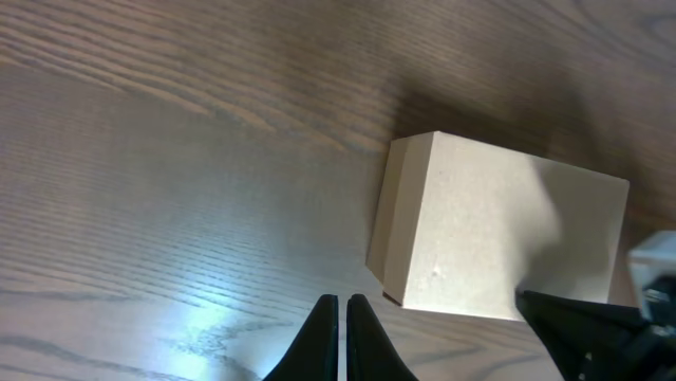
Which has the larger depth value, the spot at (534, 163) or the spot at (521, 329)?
the spot at (521, 329)
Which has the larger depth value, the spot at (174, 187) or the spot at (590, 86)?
the spot at (590, 86)
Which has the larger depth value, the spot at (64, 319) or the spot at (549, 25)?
the spot at (549, 25)
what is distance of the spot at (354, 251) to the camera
356 millimeters
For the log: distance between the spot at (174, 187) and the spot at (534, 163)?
313 millimeters
